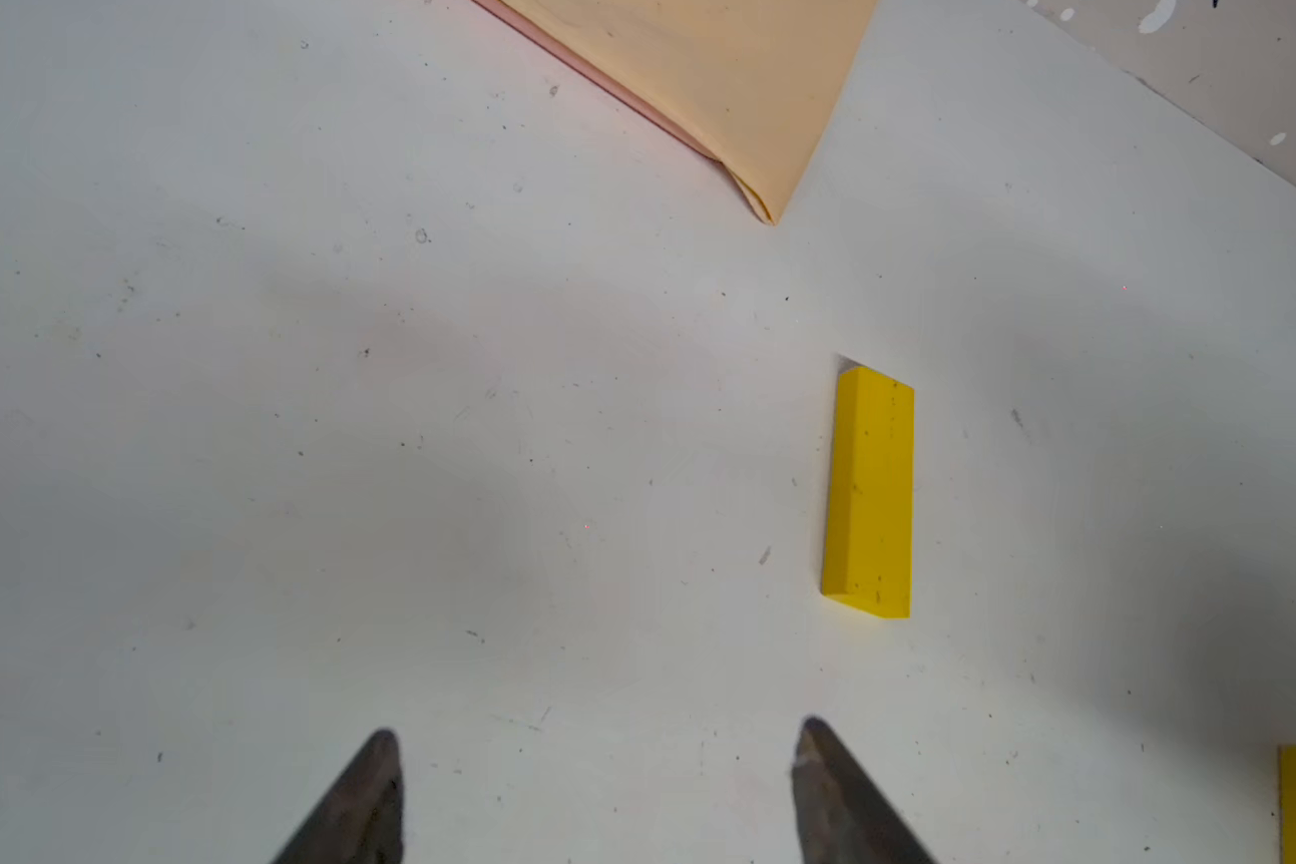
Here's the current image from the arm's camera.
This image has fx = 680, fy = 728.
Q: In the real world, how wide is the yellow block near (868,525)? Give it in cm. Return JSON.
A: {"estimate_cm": 3.3}
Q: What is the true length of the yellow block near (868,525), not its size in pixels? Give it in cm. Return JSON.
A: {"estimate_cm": 9.1}
